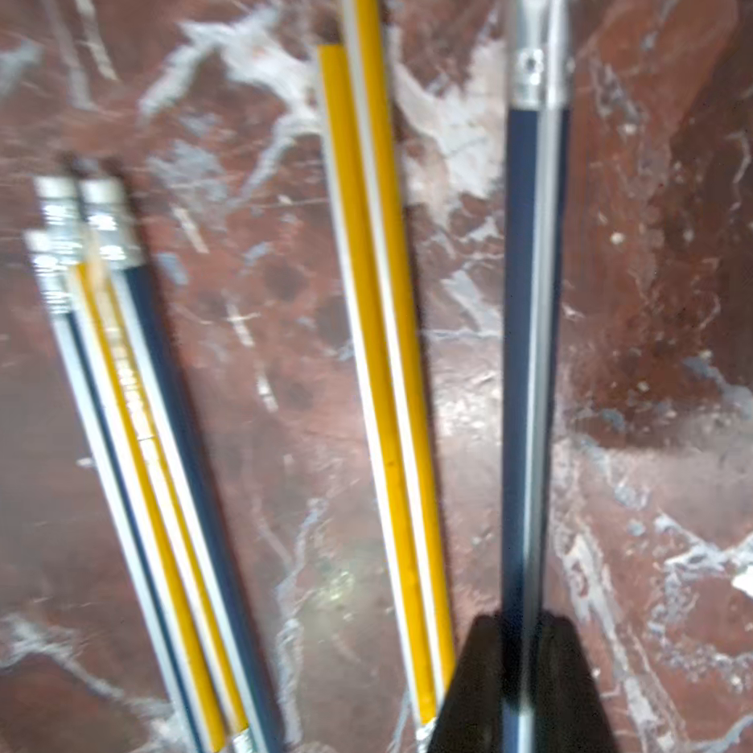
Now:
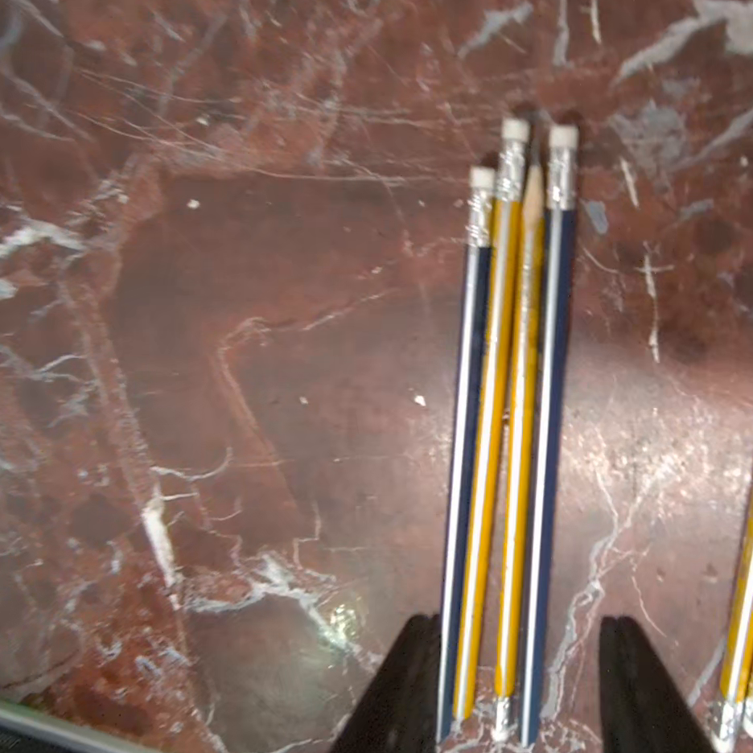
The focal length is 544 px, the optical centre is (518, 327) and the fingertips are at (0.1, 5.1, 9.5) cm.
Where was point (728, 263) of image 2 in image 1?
[303, 306]
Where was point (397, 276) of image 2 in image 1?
[21, 341]
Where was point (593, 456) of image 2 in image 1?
[250, 504]
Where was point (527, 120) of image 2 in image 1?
[71, 172]
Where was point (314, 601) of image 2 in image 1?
[70, 653]
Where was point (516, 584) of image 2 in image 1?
[212, 629]
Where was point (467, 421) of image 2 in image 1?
[116, 484]
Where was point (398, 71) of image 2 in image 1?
out of view
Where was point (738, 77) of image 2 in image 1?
[251, 109]
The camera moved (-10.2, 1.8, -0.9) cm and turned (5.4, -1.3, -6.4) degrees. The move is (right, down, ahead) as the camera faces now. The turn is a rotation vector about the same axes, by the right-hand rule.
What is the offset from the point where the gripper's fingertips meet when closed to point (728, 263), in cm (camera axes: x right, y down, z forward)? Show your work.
In image 1: (303, 306)
Lens distortion: small
Corrected for the turn = (303, 306) rotated by (-5.4, 1.3, 6.4) degrees = (318, 334)
Shift in x = 318 - 728 = -410 px
Pixels from centre = 318 - 518 = -200 px
Depth = (focal length × move right - pixels from centre × move ahead) / shift = (544 × (-10.2) - (-200) × (-0.9)) / (-410) = (-5548.8 - 180) / (-410) = -5728.8 / (-410) = 14.0 cm
Right of the camera = (x - centre x) × depth / focal length = (728 - 518) × 14.0 / 544 = 5.4 cm
Down from the camera = (y - centre y) × depth / focal length = (263 - 327) × 14.0 / 544 = -1.6 cm
From the fingertips = (right, down, depth) - fingertips = (5.4, -1.6, 14.0) - (0.1, 5.1, 9.5) = (5.3, -6.7, 4.5) cm
Is that point where the fingertips would close? no
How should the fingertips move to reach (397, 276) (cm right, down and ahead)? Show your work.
In image 1: (21, 341)
Lens distortion: small
Corrected for the turn = (21, 341) rotated by (-5.4, 1.3, 6.4) degrees = (41, 338)
Shift in x = 41 - 397 = -356 px
Pixels from centre = 41 - 518 = -477 px
Depth = (focal length × move right - pixels from centre × move ahead) / shift = (544 × (-10.2) - (-477) × (-0.9)) / (-356) = (-5548.8 - 429.3) / (-356) = -5978.1 / (-356) = 16.8 cm
Right of the camera = (x - centre x) × depth / focal length = (397 - 518) × 16.8 / 544 = -3.7 cm
Down from the camera = (y - centre y) × depth / focal length = (276 - 327) × 16.8 / 544 = -1.6 cm
From the fingertips = (right, down, depth) - fingertips = (-3.7, -1.6, 16.8) - (0.1, 5.1, 9.5) = (-3.8, -6.7, 7.3) cm
Is that point where the fingertips would close? no
